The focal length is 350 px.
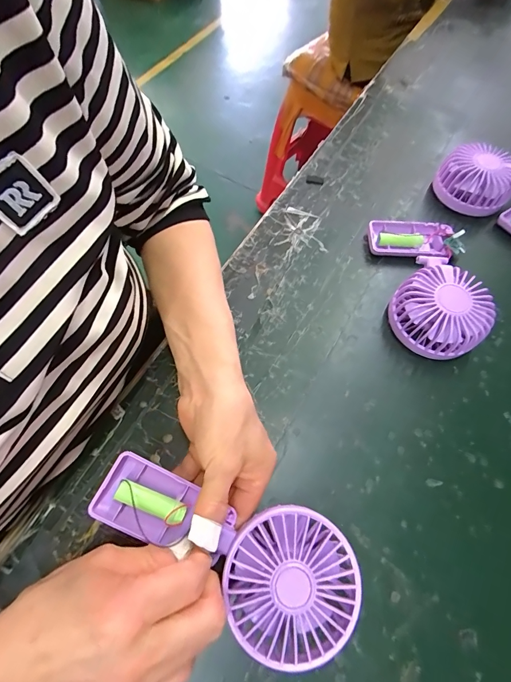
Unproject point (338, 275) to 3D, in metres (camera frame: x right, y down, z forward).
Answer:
(0.091, -0.072, 0.379)

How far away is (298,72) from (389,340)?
955mm

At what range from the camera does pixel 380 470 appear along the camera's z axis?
11.43 inches

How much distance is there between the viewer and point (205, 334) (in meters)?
0.258

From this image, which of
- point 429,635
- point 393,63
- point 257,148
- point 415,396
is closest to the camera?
point 429,635

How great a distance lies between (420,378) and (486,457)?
0.083 meters

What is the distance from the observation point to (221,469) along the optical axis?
22.1 centimetres

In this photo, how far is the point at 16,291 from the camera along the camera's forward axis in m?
0.177

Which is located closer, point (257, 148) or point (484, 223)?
point (484, 223)

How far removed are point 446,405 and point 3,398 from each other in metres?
0.336

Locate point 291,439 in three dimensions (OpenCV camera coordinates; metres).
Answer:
(0.032, 0.086, 0.301)

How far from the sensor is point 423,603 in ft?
0.828

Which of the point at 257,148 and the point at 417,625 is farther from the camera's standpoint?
the point at 257,148

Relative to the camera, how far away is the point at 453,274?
13.04 inches

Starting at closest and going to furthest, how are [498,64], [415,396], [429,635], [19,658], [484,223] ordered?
[19,658] < [429,635] < [415,396] < [484,223] < [498,64]

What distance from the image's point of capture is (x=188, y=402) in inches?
9.74

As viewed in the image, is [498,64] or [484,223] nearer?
[484,223]

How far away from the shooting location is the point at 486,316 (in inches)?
12.09

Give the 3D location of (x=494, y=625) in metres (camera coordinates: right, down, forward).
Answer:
(0.171, 0.203, 0.248)

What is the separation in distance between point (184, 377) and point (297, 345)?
0.128m

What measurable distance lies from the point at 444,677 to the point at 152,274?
0.370 m

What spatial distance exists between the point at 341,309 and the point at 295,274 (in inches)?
2.52

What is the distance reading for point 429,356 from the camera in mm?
328
